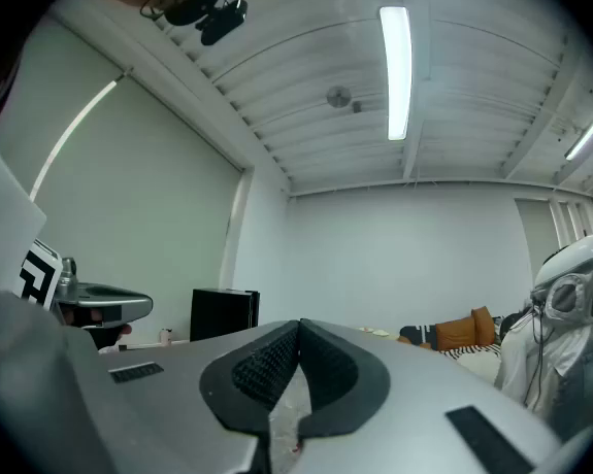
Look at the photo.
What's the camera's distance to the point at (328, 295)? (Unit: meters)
2.20 m.
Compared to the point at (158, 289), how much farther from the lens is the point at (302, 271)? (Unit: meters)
1.44 m.
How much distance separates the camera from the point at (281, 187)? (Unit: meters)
2.62 m.
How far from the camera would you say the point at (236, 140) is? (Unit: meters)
1.63 m.
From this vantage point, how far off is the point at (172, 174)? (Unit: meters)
1.19 m.
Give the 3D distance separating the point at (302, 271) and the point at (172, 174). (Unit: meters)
2.15 m.
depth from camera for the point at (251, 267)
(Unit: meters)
1.87 m.
